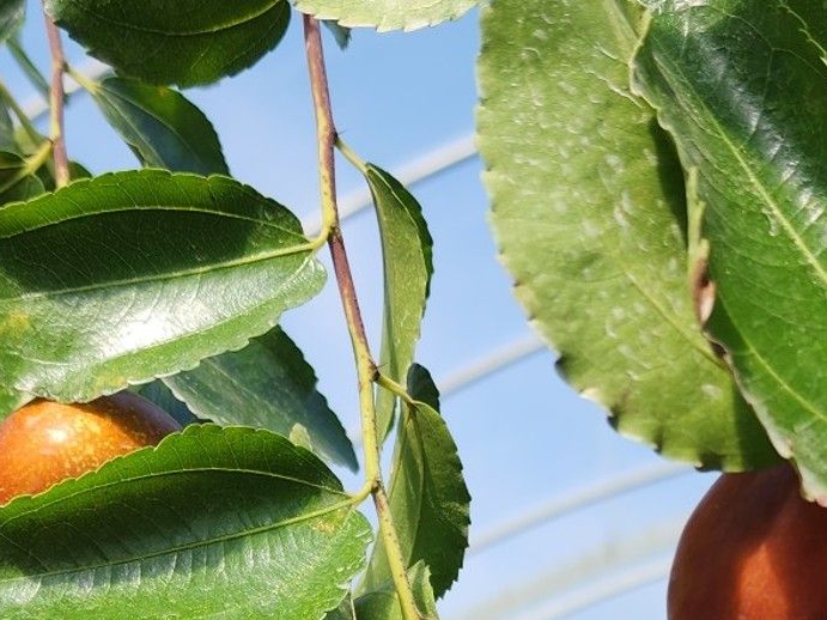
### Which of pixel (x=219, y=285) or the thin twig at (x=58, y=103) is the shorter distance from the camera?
Pixel (x=219, y=285) is closer.

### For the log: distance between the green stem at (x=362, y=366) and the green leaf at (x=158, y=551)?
Close to 0.041 m.

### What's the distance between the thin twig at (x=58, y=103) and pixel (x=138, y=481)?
Approximately 0.115 m.

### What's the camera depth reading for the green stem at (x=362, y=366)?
I'd estimate 0.301 m.

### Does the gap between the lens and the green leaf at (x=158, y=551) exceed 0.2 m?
yes

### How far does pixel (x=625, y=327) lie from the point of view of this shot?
Depth: 0.248 m.

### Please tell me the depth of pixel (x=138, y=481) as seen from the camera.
I'd say 0.275 m.

